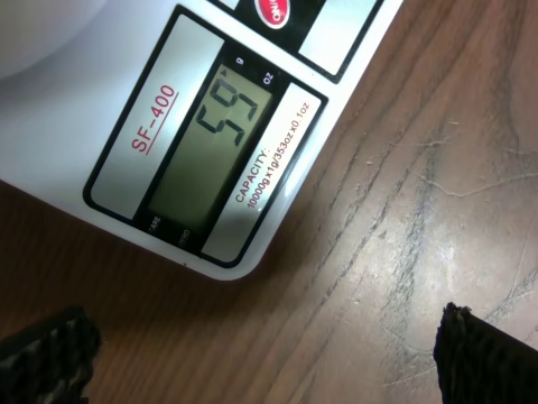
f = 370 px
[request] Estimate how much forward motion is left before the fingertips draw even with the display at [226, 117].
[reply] approx. 50 mm
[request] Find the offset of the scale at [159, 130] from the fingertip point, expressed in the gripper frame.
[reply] left: 35 mm, up: 41 mm and forward: 45 mm
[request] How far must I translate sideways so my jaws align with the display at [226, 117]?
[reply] left: 14 mm
